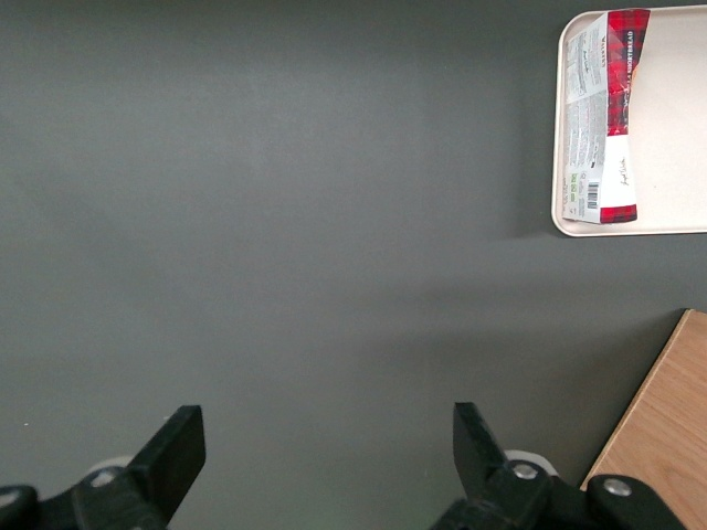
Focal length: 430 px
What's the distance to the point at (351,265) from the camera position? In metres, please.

0.572

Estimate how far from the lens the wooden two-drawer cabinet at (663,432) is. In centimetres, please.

52.7

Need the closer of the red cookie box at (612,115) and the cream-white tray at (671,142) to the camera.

red cookie box

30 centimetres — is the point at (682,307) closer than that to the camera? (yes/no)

No.

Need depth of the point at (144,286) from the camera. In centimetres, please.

58.5

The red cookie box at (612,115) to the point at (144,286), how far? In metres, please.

0.599

